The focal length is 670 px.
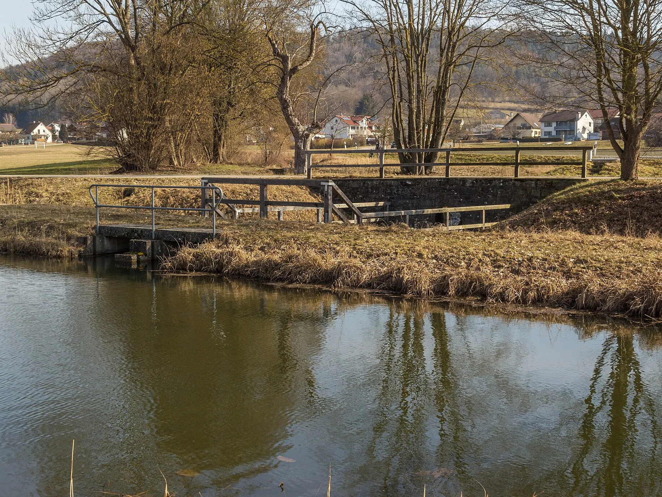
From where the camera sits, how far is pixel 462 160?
34725mm

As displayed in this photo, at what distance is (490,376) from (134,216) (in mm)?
12491

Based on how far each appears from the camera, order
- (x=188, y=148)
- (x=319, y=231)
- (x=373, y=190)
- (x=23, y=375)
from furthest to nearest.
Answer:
(x=188, y=148) > (x=373, y=190) > (x=319, y=231) > (x=23, y=375)

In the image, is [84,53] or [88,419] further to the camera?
[84,53]

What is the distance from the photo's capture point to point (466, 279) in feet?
36.2

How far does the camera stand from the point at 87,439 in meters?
5.67

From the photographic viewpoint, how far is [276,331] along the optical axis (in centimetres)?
932

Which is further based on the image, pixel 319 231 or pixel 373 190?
pixel 373 190

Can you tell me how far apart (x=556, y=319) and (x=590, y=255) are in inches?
82.1

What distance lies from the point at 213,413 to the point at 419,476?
2176 millimetres

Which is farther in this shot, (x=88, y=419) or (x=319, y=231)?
(x=319, y=231)

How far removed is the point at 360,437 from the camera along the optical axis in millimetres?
5736

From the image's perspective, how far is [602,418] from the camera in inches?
247

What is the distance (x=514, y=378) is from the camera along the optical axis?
7402 mm

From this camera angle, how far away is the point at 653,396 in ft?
22.7

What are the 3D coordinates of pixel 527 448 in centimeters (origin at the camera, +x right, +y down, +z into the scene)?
(163, 165, 558)

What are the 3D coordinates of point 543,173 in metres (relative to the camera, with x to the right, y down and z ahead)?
(7.97, -2.83, 25.31)

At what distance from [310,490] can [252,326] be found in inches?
193

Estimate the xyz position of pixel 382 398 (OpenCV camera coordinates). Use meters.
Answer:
(0.52, 1.50, 6.72)

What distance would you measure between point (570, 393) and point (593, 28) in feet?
46.1

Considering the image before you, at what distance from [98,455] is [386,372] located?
334cm

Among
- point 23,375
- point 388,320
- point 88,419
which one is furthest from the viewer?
point 388,320

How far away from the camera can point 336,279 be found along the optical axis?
11.9 meters
